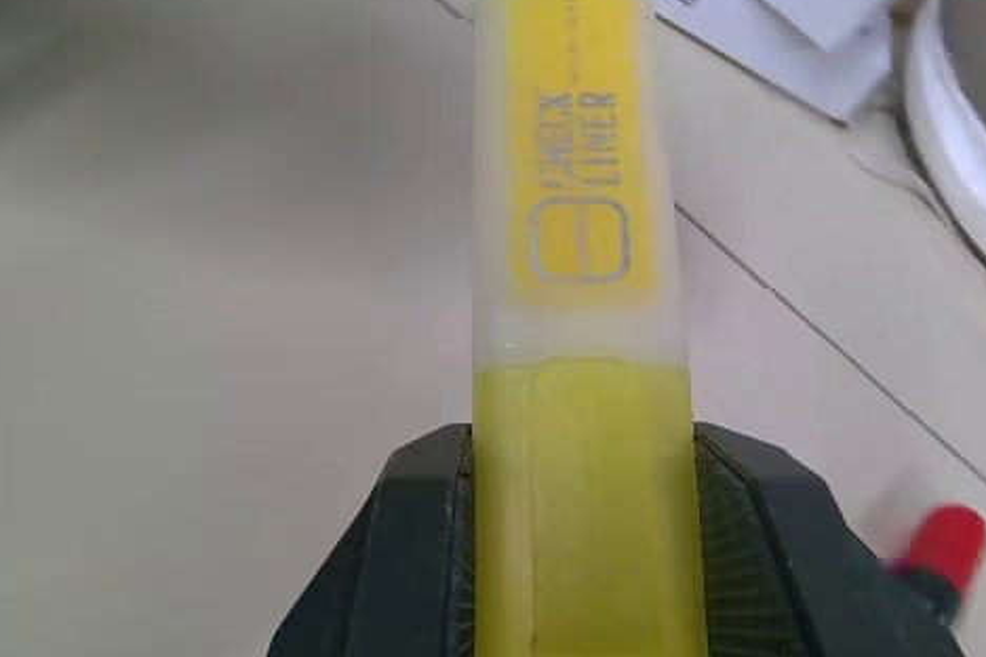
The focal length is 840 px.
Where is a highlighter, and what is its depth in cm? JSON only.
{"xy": [569, 287], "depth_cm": 9.7}
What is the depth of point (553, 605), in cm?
8.4
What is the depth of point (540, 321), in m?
0.10
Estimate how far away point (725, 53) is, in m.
0.31
